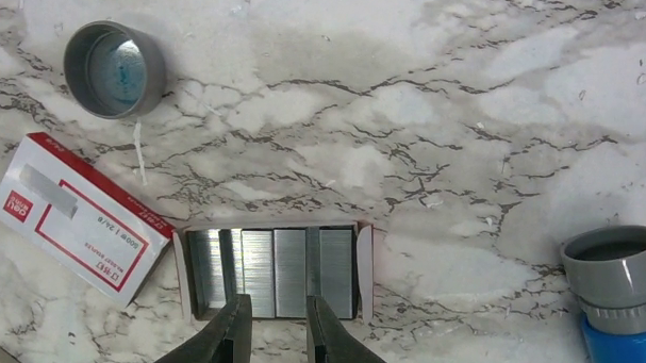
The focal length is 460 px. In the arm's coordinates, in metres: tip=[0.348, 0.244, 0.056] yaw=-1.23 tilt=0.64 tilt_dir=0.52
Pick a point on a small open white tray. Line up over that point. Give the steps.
Small open white tray: pixel (184, 276)
Going straight down, the gripper lands at: (298, 269)
Gap right in the image: about -0.047 m
Gap up in the image: about -0.004 m
Image right, in the arm's axes = (cos(yaw), sin(yaw)) = (cos(-1.23), sin(-1.23)) = (0.334, -0.942)
Image up, in the arm's axes = (-sin(yaw), cos(yaw)) = (0.942, 0.334)
Move = gap right * image right + gap up * image up = -0.047 * (0.334, -0.942) + (-0.004) * (0.942, 0.334) = (-0.019, 0.043) m
Goal = tip + move = (0.348, 0.244) + (-0.019, 0.043) = (0.329, 0.287) m
Length of the move = sqrt((-0.019)^2 + 0.043^2) = 0.047 m
Already lined up (within 0.02 m)? 0.047 >= 0.02, so no
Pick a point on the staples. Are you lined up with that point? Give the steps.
Staples: pixel (291, 267)
Going straight down, the gripper lands at: (298, 269)
Gap right in the image: about -0.003 m
Gap up in the image: about 0.001 m
Image right, in the arm's axes = (cos(yaw), sin(yaw)) = (cos(-1.23), sin(-1.23)) = (0.334, -0.942)
Image up, in the arm's axes = (-sin(yaw), cos(yaw)) = (0.942, 0.334)
Move = gap right * image right + gap up * image up = -0.003 * (0.334, -0.942) + 0.001 * (0.942, 0.334) = (0.000, 0.003) m
Goal = tip + move = (0.348, 0.244) + (0.000, 0.003) = (0.348, 0.247) m
Length of the move = sqrt(0.000^2 + 0.003^2) = 0.003 m
Lined up (within 0.02 m)? 0.003 < 0.02, so yes
